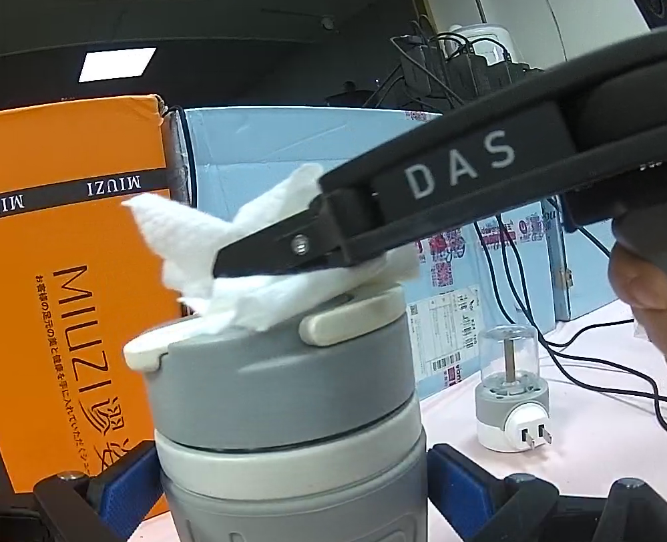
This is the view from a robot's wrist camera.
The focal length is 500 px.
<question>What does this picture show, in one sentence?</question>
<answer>A black tool holds a crumpled white tissue or cloth against the top of a grey and white container, with boxes and cables in the background.</answer>
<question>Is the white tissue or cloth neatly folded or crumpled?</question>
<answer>Crumpled</answer>
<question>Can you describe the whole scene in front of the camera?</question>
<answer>A grey and white container sits between dark gripper jaws with blue pads, while a black tool marked DAS presses a crumpled white tissue or cloth onto its top. Behind it are an orange MIUZI box and pale blue cartons. On the pale pink surface to the right are a small clear-topped device with a plug and some black cables.</answer>
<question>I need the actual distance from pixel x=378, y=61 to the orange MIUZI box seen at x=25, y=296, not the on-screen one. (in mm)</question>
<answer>3431</answer>
